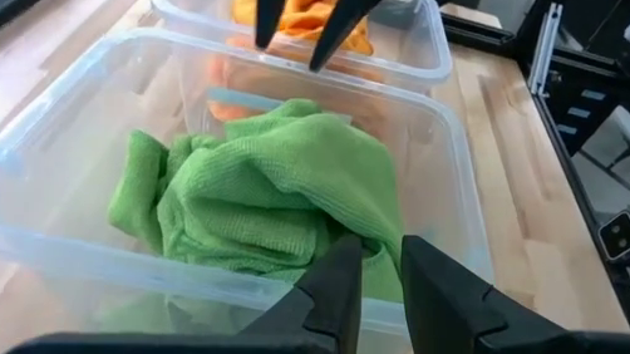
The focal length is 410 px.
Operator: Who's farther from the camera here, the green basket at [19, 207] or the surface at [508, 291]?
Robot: the surface at [508, 291]
